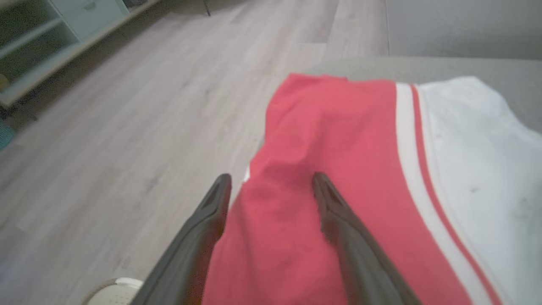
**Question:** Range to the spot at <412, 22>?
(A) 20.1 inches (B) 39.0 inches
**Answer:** A

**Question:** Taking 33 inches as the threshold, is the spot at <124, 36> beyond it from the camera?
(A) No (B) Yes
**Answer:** B

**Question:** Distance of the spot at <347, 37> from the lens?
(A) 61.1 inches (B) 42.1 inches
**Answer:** B

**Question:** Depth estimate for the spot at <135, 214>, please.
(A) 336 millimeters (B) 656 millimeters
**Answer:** B

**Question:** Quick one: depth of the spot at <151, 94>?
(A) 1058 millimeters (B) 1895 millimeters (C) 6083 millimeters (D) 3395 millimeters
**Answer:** A

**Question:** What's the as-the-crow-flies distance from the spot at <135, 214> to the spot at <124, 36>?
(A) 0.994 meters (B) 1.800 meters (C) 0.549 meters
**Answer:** B

